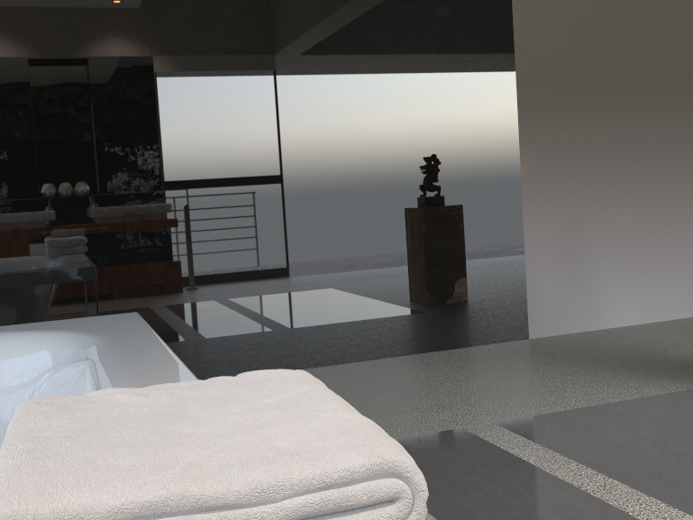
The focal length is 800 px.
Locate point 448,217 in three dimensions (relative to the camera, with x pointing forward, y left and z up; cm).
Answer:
(405, -51, 21)

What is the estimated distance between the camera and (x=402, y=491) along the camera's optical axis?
1.85 feet

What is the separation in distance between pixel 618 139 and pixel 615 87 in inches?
10.9

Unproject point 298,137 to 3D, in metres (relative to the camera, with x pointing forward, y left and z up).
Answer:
(3.75, 0.23, 0.58)

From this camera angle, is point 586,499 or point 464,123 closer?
point 586,499

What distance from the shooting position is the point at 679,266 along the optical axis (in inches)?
180

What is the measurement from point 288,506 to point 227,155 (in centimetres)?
320

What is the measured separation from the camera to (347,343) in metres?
3.89

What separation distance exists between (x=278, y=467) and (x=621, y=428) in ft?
7.67

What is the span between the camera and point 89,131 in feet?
11.2

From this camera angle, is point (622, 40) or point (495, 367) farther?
point (622, 40)

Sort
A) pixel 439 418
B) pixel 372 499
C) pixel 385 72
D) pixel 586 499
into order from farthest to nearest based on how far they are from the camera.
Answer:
pixel 385 72
pixel 439 418
pixel 586 499
pixel 372 499

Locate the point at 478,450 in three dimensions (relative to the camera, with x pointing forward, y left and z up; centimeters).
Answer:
(251, -41, -59)

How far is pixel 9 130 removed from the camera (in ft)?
10.8

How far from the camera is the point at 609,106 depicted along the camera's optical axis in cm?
435

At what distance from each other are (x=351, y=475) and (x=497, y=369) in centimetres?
312

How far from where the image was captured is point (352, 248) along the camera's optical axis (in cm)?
387

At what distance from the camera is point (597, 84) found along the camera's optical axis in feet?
14.2

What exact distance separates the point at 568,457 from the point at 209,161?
6.68ft

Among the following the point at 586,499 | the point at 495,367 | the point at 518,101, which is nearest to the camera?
the point at 586,499

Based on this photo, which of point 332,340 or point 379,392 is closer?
point 379,392

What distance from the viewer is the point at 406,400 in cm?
314

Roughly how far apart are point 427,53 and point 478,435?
2065 millimetres
